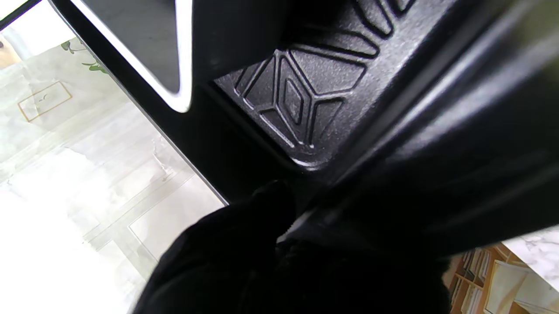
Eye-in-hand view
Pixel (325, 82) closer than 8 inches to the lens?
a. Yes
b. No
a. Yes
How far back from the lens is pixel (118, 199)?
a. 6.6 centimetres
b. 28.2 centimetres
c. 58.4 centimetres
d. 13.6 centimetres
c. 58.4 centimetres
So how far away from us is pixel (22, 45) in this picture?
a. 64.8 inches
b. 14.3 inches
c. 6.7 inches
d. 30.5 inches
d. 30.5 inches
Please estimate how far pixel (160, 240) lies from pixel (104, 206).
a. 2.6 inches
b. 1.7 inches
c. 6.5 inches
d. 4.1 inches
c. 6.5 inches
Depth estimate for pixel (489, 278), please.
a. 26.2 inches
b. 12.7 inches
a. 26.2 inches
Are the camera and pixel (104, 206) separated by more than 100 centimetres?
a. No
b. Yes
a. No
